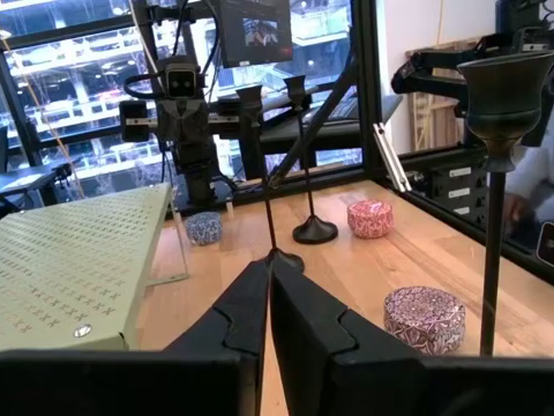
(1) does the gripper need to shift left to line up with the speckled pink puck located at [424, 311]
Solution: no
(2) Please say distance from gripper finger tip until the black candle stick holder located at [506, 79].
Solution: 4.7 in
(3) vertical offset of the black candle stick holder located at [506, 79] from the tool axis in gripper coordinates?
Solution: up by 2.2 in
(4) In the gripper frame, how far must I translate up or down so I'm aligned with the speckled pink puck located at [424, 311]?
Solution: down by 5.2 in
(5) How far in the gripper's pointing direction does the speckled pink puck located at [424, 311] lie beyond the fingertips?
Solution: 6.7 in
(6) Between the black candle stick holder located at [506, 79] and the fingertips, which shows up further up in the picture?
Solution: the black candle stick holder located at [506, 79]
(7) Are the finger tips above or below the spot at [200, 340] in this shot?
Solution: above
